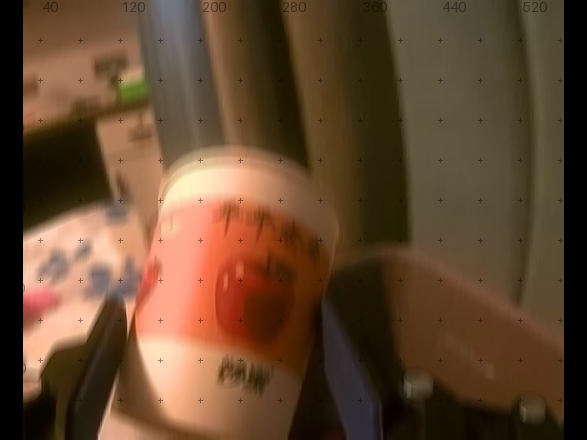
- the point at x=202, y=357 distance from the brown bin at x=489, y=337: 10.1 inches
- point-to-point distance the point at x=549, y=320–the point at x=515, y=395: 2.6 inches
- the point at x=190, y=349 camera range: 3.7 inches
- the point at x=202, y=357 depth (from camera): 3.6 inches
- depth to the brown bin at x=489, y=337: 10.9 inches
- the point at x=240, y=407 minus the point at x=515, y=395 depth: -6.4 inches
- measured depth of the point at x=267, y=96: 14.4 inches
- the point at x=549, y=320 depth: 9.1 inches
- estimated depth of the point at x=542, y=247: 9.0 inches
